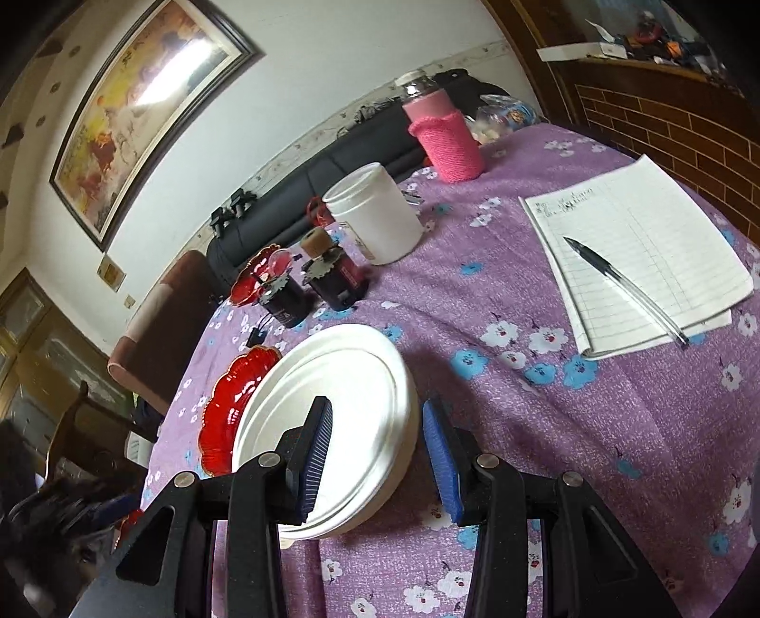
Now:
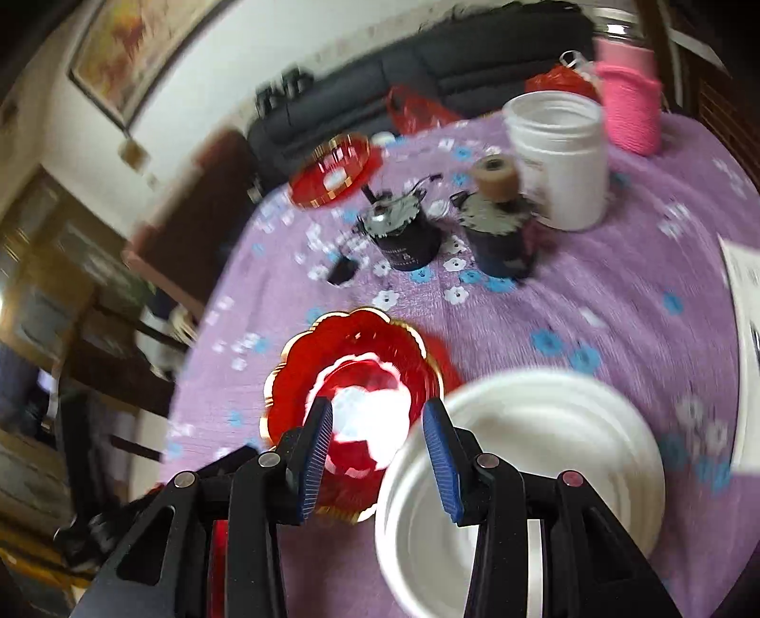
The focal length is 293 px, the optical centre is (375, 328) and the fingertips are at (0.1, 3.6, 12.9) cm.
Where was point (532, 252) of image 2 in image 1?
[359, 284]
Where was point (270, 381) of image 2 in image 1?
[203, 414]
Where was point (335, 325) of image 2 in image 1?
[241, 364]
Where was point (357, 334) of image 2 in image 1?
[254, 366]
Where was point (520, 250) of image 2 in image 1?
[344, 284]
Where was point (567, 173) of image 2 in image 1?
[365, 220]
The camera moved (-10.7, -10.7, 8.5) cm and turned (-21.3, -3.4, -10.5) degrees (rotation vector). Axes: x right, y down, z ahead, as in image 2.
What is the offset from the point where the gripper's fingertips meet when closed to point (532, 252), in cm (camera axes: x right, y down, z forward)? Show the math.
In image 1: (359, 284)
Lens distortion: too large to triangulate
Depth by eye ≈ 20.8 cm
Right of the camera ≈ 12.8 cm
Down from the camera ≈ -6.3 cm
Offset = (right, down, depth) - fingertips = (12.8, -6.3, 20.8) - (0.1, 3.6, 12.9) = (12.7, -9.9, 7.9) cm
Between the fingers? no
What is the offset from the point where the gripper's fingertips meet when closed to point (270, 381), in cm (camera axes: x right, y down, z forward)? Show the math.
In image 1: (203, 414)
Lens distortion: large, but it mostly cancels out here
Corrected for the turn = (203, 414) rotated by (21.3, 3.4, 10.5) degrees = (226, 273)
Disparity in y = 273 - 381 = -108 px
Pixels from centre = 273 - 328 = -55 px
Depth = (focal length × move down - pixels from centre × move ahead) / disparity = (293 × (-10.7) - (-55) × 8.5) / (-108) = (-3135.1 - (-467.5)) / (-108) = -2667.6 / (-108) = 24.7 cm
Right of the camera ≈ -9.4 cm
Down from the camera ≈ 4.7 cm
Offset = (right, down, depth) - fingertips = (-9.4, 4.7, 24.7) - (0.1, 3.6, 12.9) = (-9.5, 1.1, 11.8) cm
Between the fingers? no
